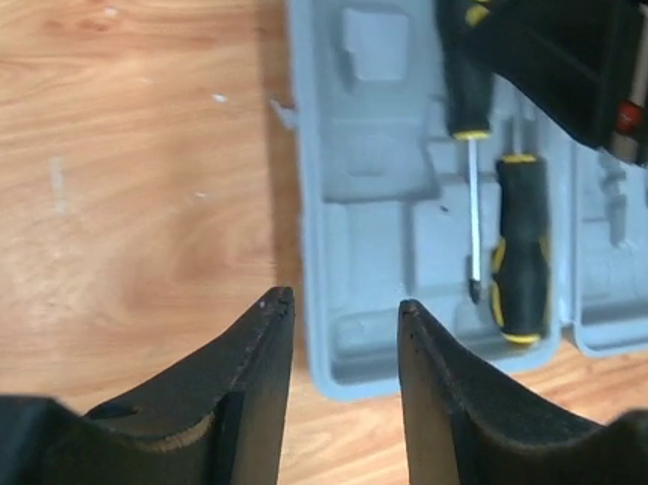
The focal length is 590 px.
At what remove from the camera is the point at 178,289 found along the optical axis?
24.3 cm

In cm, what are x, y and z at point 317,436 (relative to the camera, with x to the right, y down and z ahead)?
(-0.3, 8.8, 26.8)

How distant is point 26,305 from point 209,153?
3.60 inches

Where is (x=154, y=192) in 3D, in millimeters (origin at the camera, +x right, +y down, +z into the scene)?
(-68, -20, 236)

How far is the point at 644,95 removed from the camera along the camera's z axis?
0.155m

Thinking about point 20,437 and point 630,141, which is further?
point 630,141

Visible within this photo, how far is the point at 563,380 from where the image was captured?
303 millimetres

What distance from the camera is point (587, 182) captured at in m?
0.286

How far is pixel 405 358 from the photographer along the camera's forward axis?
0.415 ft

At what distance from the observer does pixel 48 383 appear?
0.765ft

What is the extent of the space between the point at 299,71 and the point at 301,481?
7.05 inches

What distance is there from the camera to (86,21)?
22.3cm

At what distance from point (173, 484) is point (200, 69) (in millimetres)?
207

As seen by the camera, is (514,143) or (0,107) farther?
(514,143)

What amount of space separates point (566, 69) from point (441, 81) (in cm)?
7.2

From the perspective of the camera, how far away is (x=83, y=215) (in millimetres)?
230

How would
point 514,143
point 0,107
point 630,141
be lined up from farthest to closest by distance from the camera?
point 514,143
point 0,107
point 630,141

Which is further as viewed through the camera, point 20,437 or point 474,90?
point 474,90

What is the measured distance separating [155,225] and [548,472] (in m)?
0.212

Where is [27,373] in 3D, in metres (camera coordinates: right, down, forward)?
(-0.114, 0.051, 0.231)

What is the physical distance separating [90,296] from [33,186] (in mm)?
47

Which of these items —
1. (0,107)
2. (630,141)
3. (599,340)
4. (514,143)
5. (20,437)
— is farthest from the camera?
(599,340)

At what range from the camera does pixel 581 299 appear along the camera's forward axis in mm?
293
